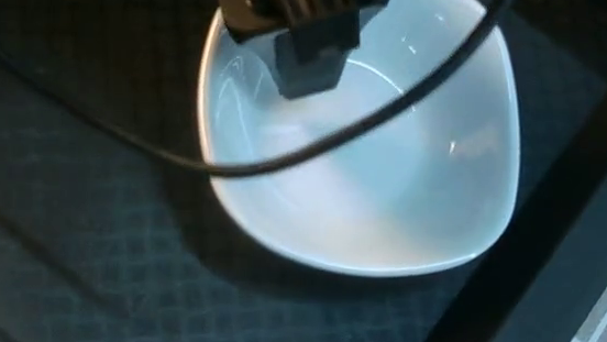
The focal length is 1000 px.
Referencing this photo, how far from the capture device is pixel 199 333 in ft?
1.223

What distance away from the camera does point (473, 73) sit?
41.2 cm

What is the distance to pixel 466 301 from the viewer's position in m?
0.415

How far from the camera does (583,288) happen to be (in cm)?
41.0

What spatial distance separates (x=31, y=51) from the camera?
388mm

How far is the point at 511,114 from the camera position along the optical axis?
40.6 cm

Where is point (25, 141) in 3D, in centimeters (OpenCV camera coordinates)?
(-10.6, -1.2, 37.6)

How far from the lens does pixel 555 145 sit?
0.452 meters

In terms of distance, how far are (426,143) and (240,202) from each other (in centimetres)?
8.9

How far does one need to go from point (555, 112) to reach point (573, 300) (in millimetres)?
91

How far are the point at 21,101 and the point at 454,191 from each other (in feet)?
0.570

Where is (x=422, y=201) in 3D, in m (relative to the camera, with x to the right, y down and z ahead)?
(0.047, 0.013, 0.406)

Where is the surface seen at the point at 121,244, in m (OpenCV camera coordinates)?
(-0.069, 0.028, 0.374)

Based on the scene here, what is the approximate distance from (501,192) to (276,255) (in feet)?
0.296

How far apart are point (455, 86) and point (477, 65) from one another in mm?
11

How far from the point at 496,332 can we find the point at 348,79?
11.7cm

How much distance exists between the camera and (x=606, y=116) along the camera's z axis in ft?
1.498

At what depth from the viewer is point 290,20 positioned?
0.309 m
